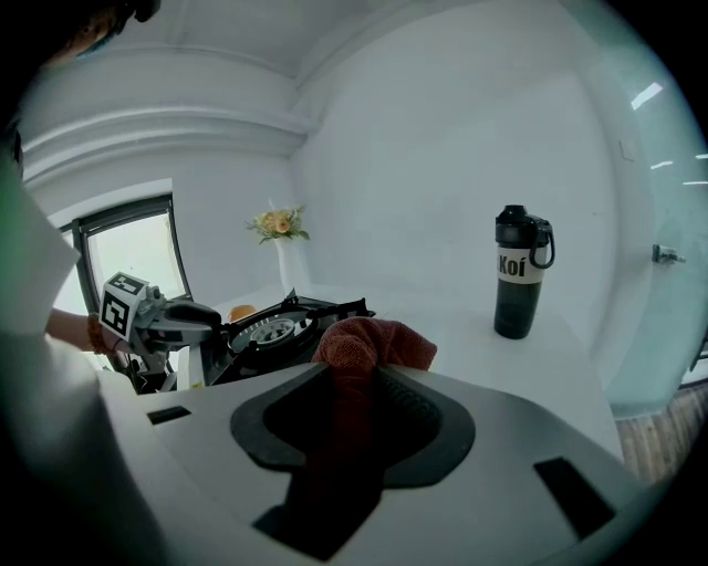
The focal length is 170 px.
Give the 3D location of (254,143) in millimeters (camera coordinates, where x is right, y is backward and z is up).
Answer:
(-851, -1078, 1209)

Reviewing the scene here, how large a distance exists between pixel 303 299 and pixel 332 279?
1138 millimetres

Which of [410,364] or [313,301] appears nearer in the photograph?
[410,364]

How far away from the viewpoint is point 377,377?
0.098 metres

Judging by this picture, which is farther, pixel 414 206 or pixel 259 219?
pixel 414 206

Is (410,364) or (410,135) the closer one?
(410,364)

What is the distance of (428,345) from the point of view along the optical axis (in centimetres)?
11.7

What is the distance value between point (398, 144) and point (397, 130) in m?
0.087

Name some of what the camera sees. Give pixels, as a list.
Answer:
- bottle [518,275]

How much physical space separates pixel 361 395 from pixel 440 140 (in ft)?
3.431

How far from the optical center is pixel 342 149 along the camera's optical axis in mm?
1026

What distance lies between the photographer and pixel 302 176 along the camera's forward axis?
1377mm

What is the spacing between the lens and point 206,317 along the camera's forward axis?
0.759ft

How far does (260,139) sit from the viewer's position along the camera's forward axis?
106.5cm

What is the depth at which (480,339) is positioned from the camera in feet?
0.797

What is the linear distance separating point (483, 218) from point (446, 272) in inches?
13.29

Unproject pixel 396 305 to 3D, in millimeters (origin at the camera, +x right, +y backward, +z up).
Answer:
(121, -446, -67)

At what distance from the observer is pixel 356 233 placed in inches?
45.99
